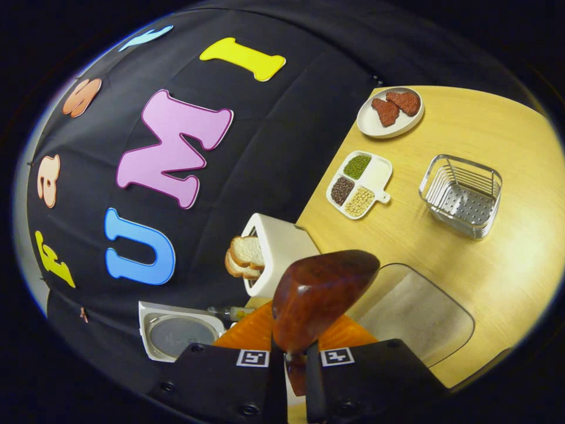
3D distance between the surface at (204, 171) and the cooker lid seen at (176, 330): 512 mm
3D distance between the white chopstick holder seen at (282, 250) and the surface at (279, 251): 9 mm
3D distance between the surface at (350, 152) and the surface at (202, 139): 433 mm
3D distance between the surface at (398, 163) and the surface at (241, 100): 485 mm
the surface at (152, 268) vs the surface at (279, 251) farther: the surface at (152, 268)
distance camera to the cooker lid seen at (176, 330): 322 mm
